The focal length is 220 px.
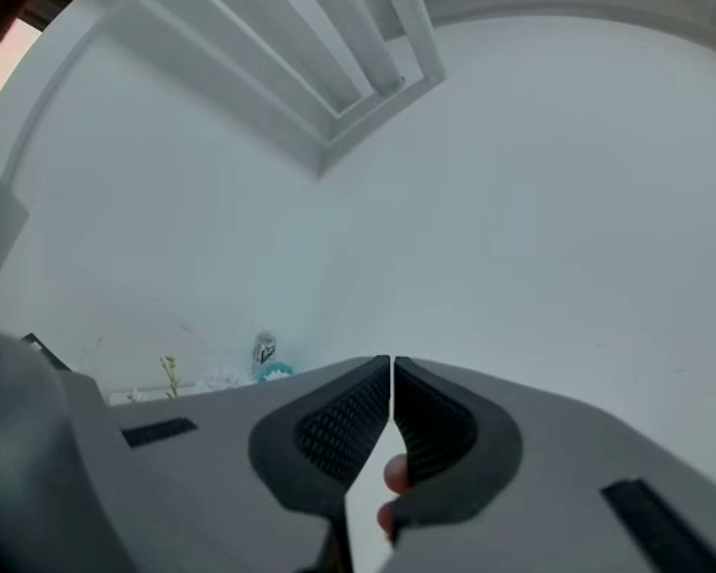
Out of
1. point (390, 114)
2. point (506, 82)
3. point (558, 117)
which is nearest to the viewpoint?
point (558, 117)

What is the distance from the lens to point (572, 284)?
400 millimetres

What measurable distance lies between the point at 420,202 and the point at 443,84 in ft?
1.805

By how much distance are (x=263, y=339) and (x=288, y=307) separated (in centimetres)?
16.8

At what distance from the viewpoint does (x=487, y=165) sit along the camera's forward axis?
0.529m

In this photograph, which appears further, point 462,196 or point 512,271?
point 462,196

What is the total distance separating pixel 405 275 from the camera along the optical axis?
65.3 centimetres

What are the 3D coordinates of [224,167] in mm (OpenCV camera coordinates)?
(-429, -349, 592)

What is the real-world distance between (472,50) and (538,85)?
377 millimetres

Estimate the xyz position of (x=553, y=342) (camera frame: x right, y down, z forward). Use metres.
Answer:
(0.469, 0.159, 0.422)

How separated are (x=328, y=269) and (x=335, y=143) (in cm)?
58.0

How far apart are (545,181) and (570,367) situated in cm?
50.5

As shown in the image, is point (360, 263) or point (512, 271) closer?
point (512, 271)

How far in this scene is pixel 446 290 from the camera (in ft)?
1.913

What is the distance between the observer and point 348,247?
2.551 feet

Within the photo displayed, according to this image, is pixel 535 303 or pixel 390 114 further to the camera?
pixel 390 114

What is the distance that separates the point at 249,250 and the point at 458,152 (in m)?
0.766

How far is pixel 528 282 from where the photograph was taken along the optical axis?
0.463m

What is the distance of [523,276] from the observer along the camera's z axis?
471 millimetres

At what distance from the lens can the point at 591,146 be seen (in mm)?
346

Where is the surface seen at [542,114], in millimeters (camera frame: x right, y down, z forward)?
(575, -535, 421)

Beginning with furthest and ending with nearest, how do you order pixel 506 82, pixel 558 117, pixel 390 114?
pixel 390 114, pixel 506 82, pixel 558 117

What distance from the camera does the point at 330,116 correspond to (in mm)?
885
